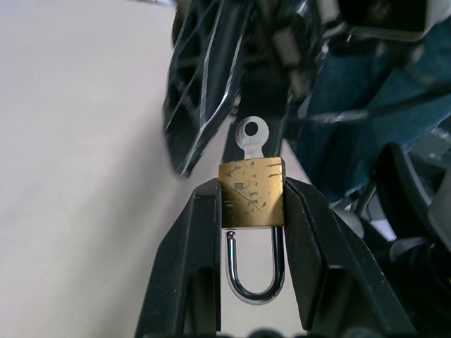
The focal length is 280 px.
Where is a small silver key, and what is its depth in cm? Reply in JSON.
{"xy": [252, 144], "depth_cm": 10.6}
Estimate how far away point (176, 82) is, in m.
0.10
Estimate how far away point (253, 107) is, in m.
0.13
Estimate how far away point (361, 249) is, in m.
0.07
